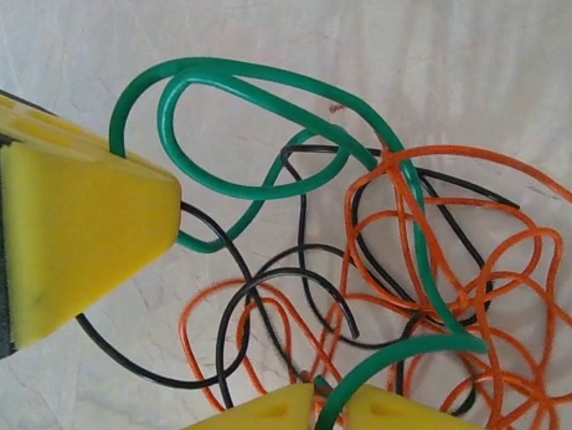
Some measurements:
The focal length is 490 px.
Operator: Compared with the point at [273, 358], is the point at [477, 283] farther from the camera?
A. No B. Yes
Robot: A.
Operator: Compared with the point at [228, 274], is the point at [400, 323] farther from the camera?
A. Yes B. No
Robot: B.
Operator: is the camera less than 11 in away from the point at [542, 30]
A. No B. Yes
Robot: B.
